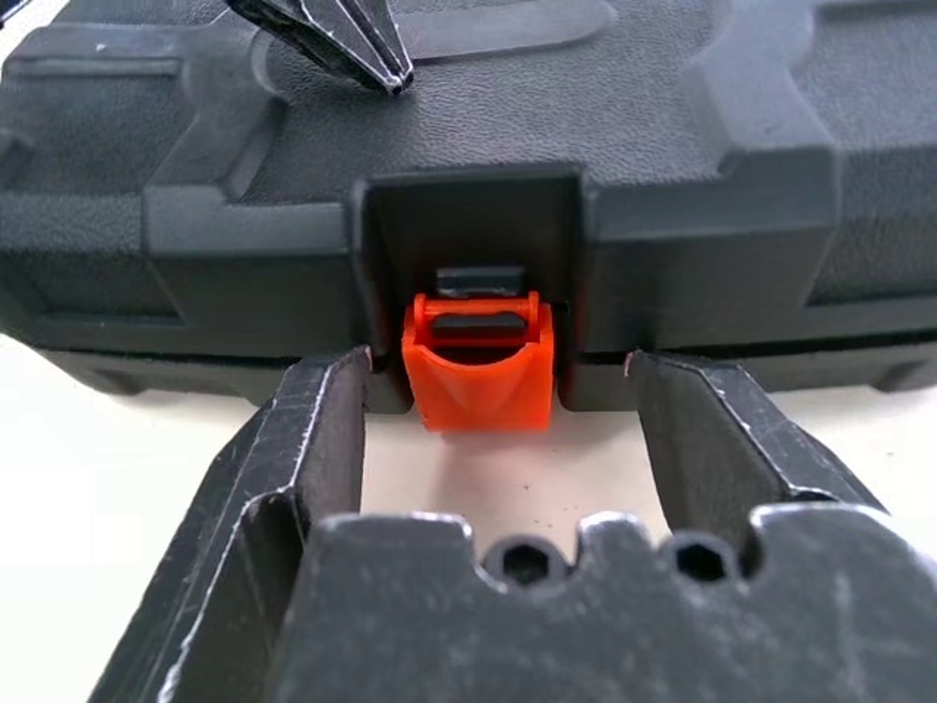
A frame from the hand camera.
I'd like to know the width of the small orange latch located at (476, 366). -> About 2.7 centimetres, judging by the image.
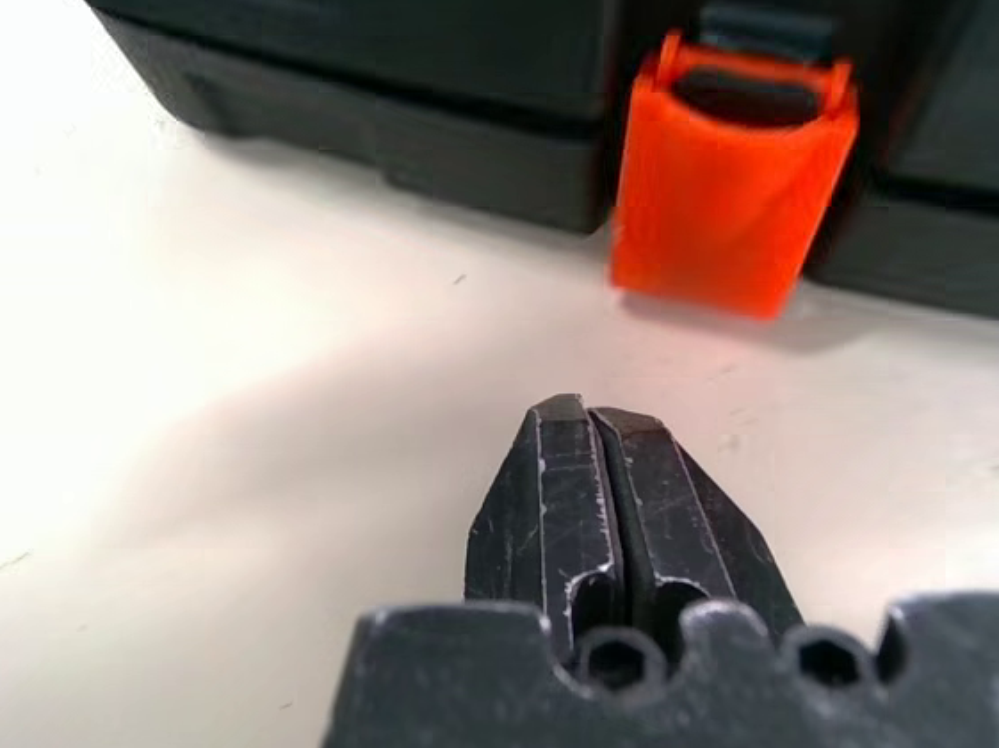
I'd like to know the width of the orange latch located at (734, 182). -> About 2.7 centimetres, judging by the image.
